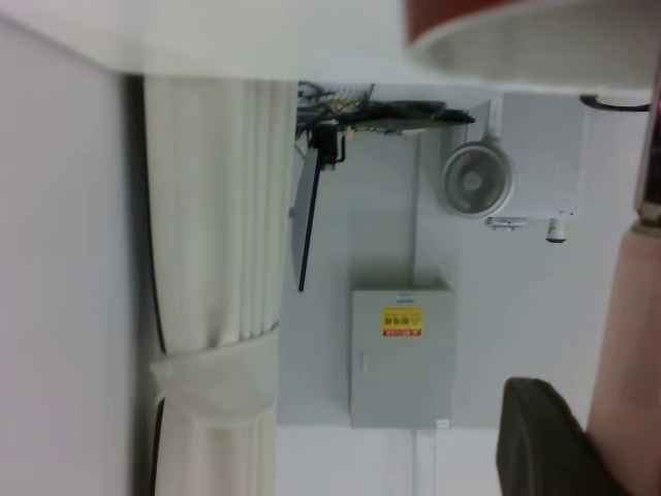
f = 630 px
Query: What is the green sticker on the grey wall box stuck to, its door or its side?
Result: Its door, but the sticker is yellow and red.
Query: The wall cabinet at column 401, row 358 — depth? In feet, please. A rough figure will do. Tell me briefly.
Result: It's roughly 11 feet from the lens.
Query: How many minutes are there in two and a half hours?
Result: 150 minutes.
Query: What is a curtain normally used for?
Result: Blocking light or giving privacy.
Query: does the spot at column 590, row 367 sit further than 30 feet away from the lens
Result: no
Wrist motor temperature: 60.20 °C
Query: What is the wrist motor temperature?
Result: The wrist motor temperature is 60.20 °C.
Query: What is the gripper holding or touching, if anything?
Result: Unclear; a blurry pinkish object is near it.
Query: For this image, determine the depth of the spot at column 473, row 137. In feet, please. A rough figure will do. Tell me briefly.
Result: Close to 10 feet.
